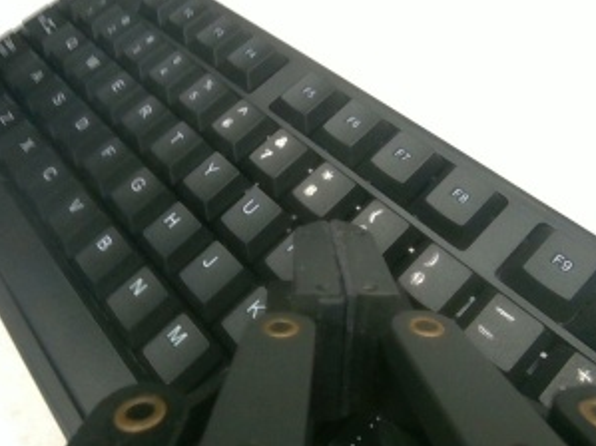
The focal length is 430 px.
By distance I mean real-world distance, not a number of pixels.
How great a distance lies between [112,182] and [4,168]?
0.160 feet

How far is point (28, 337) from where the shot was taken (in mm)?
121

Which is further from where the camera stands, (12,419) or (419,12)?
(419,12)

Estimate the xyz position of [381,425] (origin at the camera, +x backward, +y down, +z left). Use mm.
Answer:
(-77, 36, -15)

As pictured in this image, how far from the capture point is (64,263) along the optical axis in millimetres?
129

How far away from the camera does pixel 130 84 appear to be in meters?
0.15

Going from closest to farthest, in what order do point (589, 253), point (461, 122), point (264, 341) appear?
point (264, 341)
point (589, 253)
point (461, 122)

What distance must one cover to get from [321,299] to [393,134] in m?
0.07

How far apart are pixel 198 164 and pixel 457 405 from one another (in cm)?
10.5

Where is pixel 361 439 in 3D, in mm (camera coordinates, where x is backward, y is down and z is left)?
(-78, 39, -12)

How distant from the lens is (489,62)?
16.4 cm

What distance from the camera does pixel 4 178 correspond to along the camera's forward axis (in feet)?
0.49

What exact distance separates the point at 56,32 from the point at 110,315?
5.12 inches

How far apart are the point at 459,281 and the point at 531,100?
8.7 centimetres

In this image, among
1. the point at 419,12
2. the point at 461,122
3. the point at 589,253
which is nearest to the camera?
the point at 589,253

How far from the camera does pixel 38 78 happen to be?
0.17 meters

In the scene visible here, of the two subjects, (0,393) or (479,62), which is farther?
(479,62)

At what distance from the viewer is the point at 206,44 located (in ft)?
0.51

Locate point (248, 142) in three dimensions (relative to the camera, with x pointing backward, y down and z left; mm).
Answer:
(-135, -25, 15)

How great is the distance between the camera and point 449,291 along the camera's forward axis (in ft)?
0.34

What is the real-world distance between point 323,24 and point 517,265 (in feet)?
0.43

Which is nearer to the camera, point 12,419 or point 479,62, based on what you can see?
point 12,419

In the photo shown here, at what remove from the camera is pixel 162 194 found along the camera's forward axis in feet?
0.43
